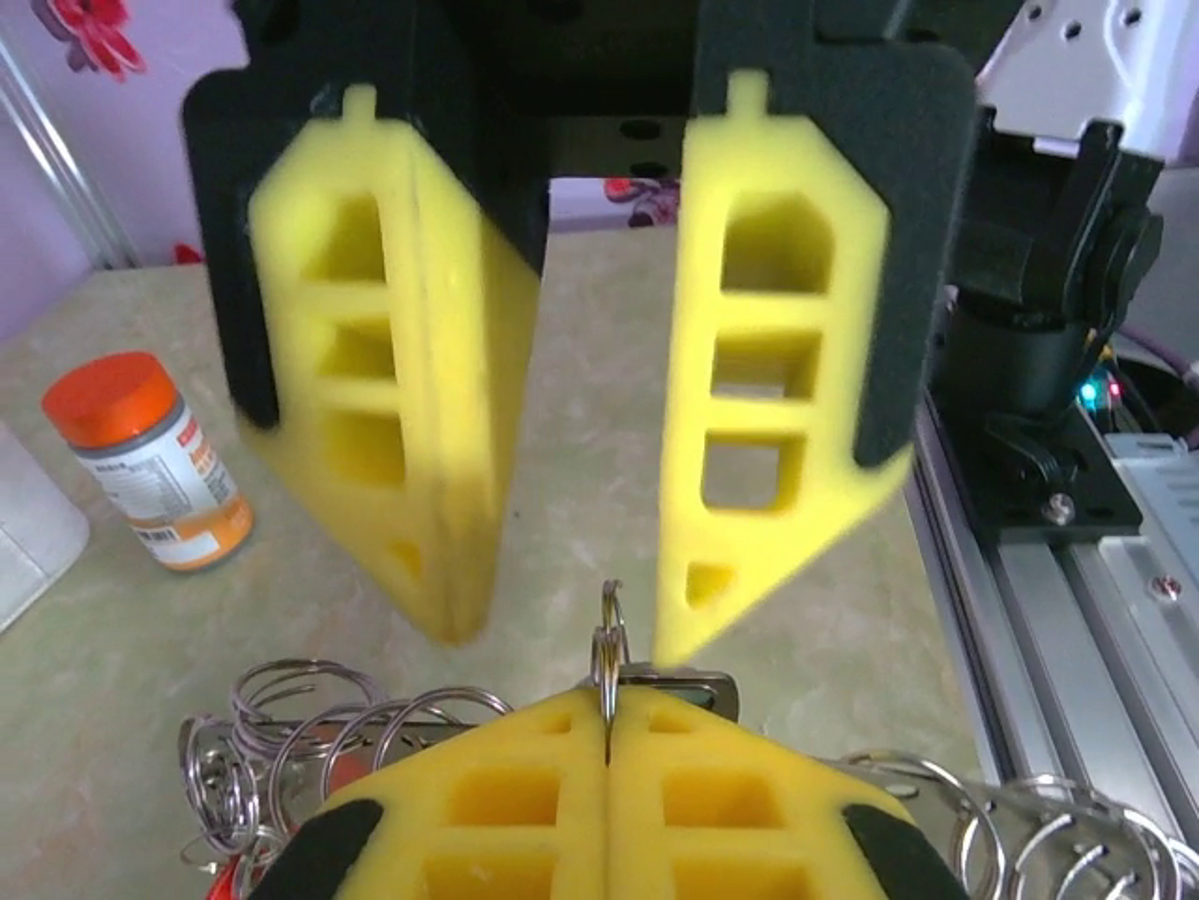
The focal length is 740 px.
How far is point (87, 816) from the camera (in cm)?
29.3
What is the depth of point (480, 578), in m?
0.100
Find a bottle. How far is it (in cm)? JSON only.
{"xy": [152, 460], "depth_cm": 34.3}
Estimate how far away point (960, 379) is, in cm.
37.5
